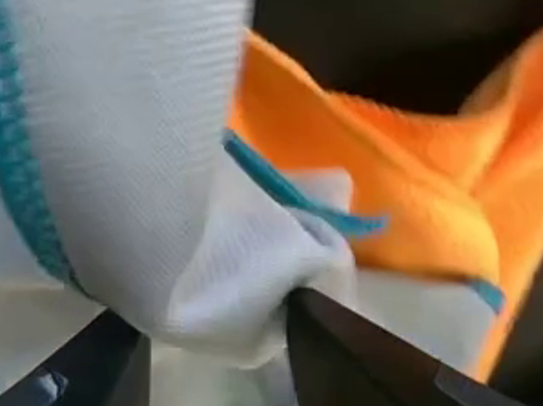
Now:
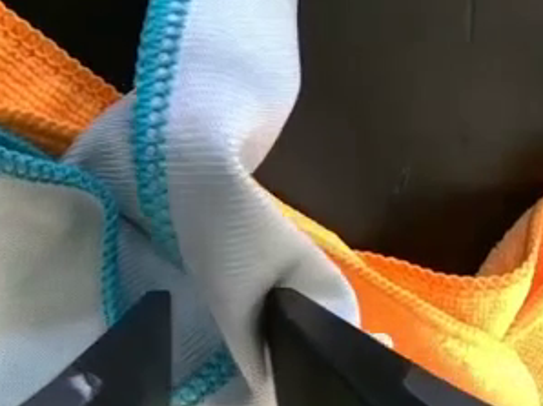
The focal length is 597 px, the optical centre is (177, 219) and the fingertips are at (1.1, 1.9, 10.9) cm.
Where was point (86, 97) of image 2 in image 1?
out of view
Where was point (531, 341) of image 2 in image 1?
[498, 197]
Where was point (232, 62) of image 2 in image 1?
out of view
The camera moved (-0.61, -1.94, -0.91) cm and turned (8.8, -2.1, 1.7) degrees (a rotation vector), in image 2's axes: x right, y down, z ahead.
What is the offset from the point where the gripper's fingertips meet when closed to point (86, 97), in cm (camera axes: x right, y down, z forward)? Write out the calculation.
Match in image 1: out of view, so can't triangulate
Depth by eye: about 12.6 cm
Right of the camera = (x - centre x) * depth / focal length = (86 - 177) * 12.6 / 597 = -1.9 cm
Down from the camera = (y - centre y) * depth / focal length = (97 - 219) * 12.6 / 597 = -2.6 cm
From the fingertips = (right, down, depth) - fingertips = (-1.9, -2.6, 12.6) - (1.1, 1.9, 10.9) = (-3.0, -4.5, 1.7) cm
Between the fingers? no
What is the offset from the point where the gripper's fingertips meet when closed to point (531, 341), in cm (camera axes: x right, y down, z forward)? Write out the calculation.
Match in image 1: (498, 197)
Lens distortion: small
Without the rotation = (498, 197) rotated by (-8.8, 2.1, -1.7) degrees = (529, 279)
Parallax in y = 279 - 341 = -62 px
Pixels from centre = 279 - 219 = 60 px
Depth = (focal length * move down - pixels from centre * move ahead) / parallax = (597 * (-1.94) - 60 * (-0.91)) / (-62) = (-1158.18 - (-54.6)) / (-62) = -1103.58 / (-62) = 17.8 cm
Right of the camera = (x - centre x) * depth / focal length = (531 - 177) * 17.8 / 597 = 10.6 cm
Down from the camera = (y - centre y) * depth / focal length = (341 - 219) * 17.8 / 597 = 3.6 cm
From the fingertips = (right, down, depth) - fingertips = (10.6, 3.6, 17.8) - (1.1, 1.9, 10.9) = (9.5, 1.7, 6.9) cm
Between the fingers? no
